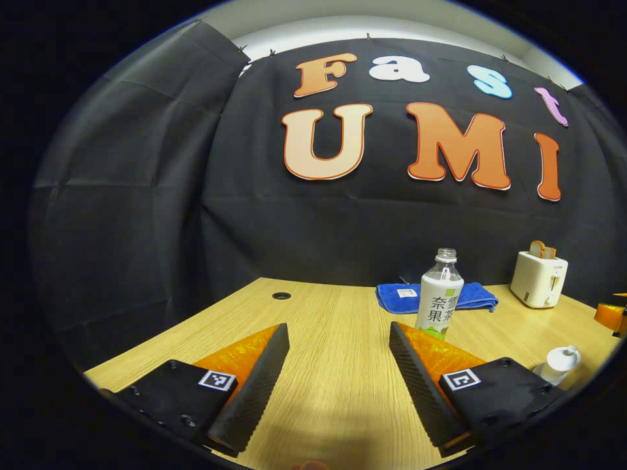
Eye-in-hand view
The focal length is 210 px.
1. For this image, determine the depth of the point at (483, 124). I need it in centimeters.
The point at (483, 124) sits 54.9 centimeters from the camera.
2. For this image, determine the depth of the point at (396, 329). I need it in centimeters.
The point at (396, 329) sits 12.4 centimeters from the camera.
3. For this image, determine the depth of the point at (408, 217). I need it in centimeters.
The point at (408, 217) sits 65.3 centimeters from the camera.
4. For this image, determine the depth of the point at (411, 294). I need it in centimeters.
The point at (411, 294) sits 56.0 centimeters from the camera.
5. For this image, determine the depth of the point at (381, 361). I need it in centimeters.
The point at (381, 361) sits 29.4 centimeters from the camera.
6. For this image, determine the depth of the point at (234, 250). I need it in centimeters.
The point at (234, 250) sits 81.7 centimeters from the camera.
